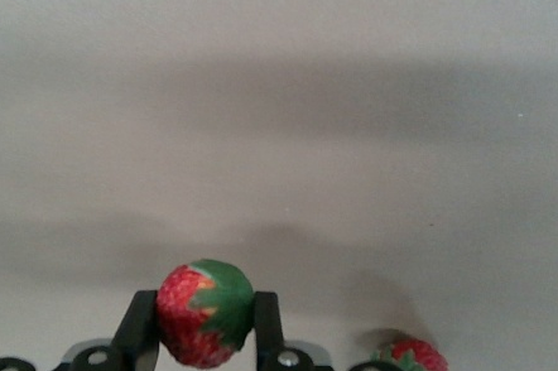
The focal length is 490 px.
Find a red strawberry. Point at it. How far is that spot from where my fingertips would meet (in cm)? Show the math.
Where the fingertips would meet: at (208, 321), depth ≈ 16.4 cm
Red strawberry: at (205, 299), depth ≈ 14.3 cm
Forward = object depth - fingertip depth = 14.3 - 16.4 = -2.1 cm
Right of the fingertips ≈ 0.0 cm
Down from the fingertips ≈ -1.4 cm
Distance = √(forward² + right² + down²) = √((-2.1)² + 0.0² + (-1.4)²) = 2.5 cm
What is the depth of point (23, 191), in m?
0.202
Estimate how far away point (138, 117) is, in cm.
19.2
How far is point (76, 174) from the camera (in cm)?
20.0
